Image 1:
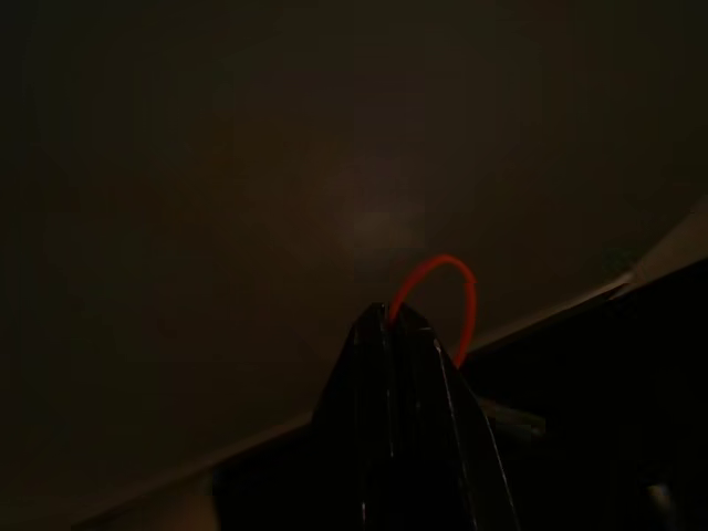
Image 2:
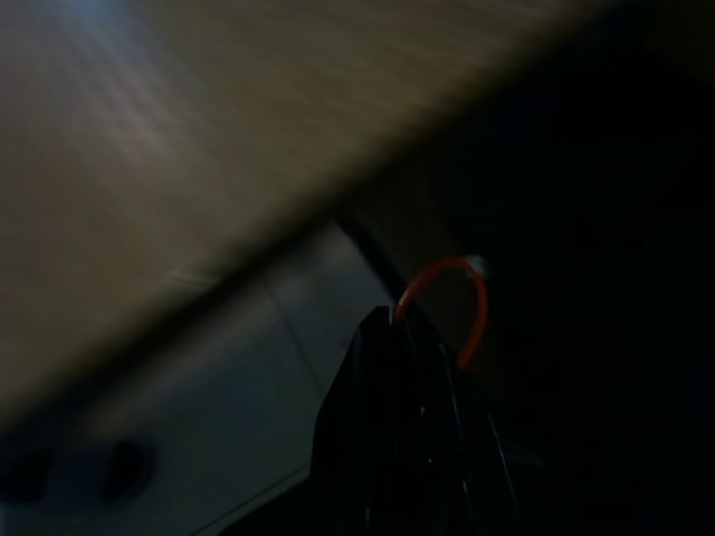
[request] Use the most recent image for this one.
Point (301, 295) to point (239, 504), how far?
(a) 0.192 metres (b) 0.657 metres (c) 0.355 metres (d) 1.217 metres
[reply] c
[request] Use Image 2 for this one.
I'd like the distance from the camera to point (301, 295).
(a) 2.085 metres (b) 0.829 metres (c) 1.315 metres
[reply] b
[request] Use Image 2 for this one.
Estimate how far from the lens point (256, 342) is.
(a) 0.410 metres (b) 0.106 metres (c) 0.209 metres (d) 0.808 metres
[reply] d
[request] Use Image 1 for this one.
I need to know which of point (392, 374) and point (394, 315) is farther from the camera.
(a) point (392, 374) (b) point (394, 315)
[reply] b
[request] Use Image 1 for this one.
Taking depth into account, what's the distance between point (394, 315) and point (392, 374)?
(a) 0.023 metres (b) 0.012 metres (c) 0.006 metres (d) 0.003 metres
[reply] a
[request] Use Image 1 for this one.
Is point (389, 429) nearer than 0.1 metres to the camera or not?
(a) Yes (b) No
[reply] a
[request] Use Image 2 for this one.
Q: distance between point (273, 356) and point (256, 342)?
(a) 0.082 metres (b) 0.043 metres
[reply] b
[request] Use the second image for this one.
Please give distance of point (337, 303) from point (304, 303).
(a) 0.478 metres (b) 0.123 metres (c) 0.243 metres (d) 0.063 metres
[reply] d
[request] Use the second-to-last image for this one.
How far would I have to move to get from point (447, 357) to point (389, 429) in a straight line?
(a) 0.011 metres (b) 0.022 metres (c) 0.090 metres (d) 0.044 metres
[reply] b
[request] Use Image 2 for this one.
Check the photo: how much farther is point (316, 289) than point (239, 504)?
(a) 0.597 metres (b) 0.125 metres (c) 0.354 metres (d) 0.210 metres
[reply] b
